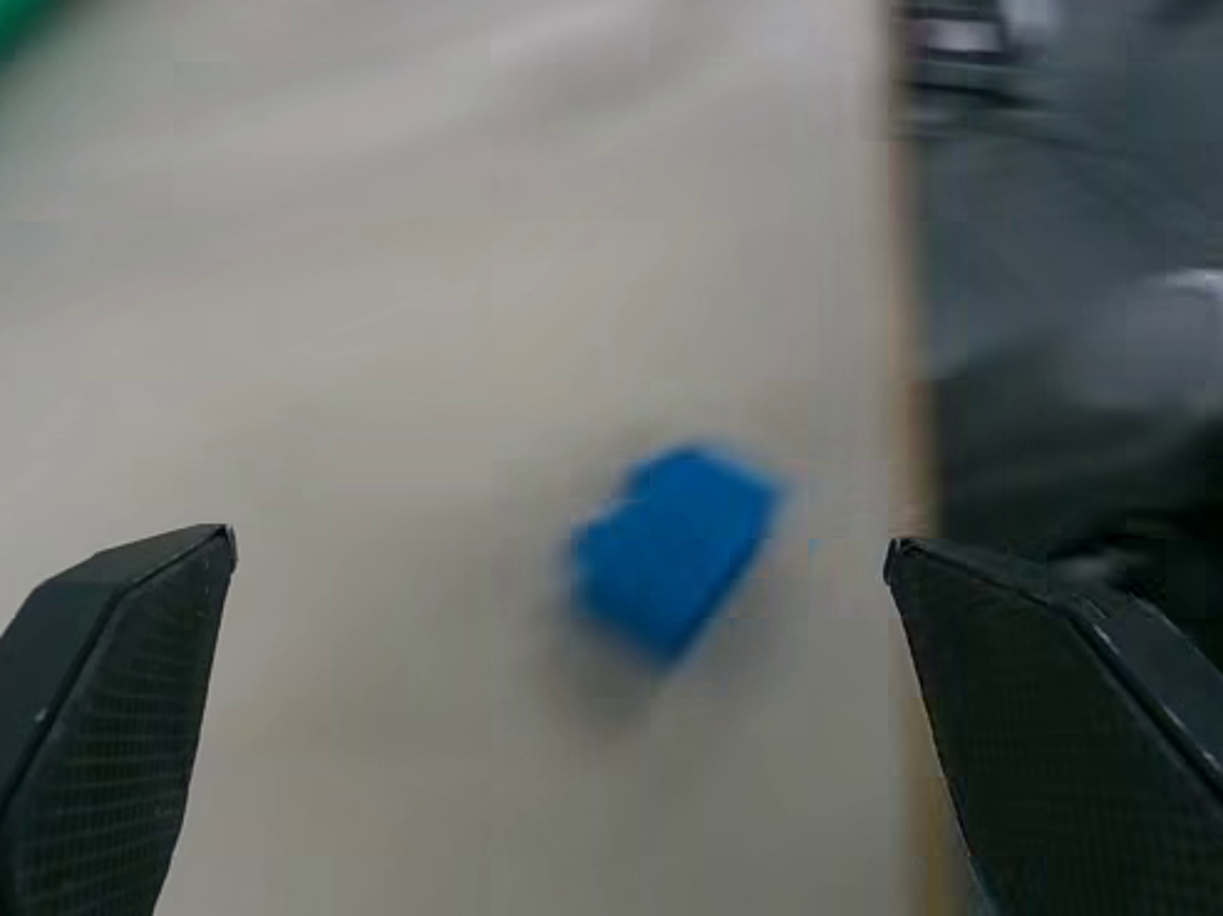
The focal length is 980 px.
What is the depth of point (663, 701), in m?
0.149
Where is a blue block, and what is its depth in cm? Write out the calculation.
Pixel: (673, 547)
Edge pixels: (600, 628), (732, 460)
Apparent span = √((732 - 600)² + (628 - 460)²) = 214 px
Physical span ≈ 3.5 cm
Distance = focal length × physical span / apparent span = 980 × 3.5 / 214 = 16.0 cm
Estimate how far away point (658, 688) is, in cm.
15.0
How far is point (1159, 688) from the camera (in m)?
0.066
